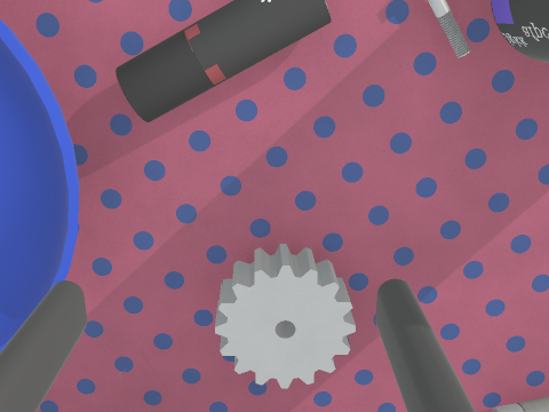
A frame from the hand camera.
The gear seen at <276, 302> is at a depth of 20 cm.
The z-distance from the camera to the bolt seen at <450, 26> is 19 cm.
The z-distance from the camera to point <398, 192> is 21 cm.
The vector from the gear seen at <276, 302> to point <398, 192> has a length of 6 cm.
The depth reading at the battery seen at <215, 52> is 17 cm.
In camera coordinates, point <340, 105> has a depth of 20 cm.
